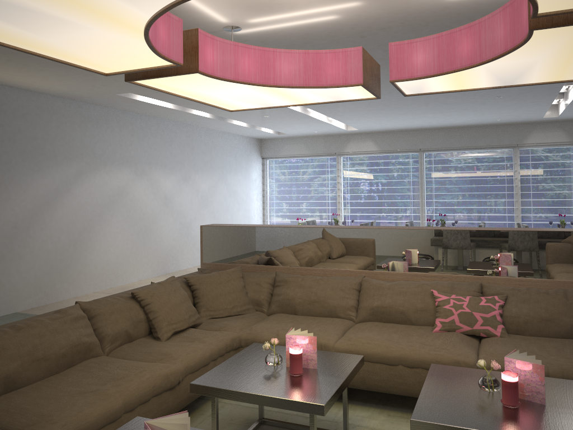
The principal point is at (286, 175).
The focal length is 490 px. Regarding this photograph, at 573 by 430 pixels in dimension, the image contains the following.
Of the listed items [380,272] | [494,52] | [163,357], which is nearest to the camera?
[494,52]

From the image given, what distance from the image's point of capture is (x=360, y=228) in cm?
377

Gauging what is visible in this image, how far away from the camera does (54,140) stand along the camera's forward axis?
237 inches

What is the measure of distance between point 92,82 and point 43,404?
3.94m

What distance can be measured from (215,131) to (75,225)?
12.3ft

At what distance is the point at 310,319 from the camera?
3434mm

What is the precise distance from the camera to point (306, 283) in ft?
11.9

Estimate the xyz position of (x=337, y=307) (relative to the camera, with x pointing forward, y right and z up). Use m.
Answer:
(3.46, 0.35, -0.92)

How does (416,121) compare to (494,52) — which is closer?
(494,52)

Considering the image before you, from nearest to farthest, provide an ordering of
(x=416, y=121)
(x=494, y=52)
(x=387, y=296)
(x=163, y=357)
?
(x=494, y=52), (x=163, y=357), (x=387, y=296), (x=416, y=121)

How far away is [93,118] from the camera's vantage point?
6619 mm

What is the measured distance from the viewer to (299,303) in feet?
11.7

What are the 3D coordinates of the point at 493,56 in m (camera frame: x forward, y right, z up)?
(2.32, 0.97, 0.56)

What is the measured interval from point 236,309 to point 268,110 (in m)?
4.19

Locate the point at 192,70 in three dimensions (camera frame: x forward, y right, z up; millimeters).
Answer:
(2494, -473, 533)

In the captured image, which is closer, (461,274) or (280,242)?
(461,274)

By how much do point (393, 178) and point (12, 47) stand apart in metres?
8.92

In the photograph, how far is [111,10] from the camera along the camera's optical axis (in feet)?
5.46

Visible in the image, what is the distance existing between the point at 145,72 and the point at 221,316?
1.81m

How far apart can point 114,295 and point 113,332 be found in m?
0.43

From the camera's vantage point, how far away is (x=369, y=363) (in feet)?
9.40

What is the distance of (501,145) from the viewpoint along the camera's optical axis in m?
9.37
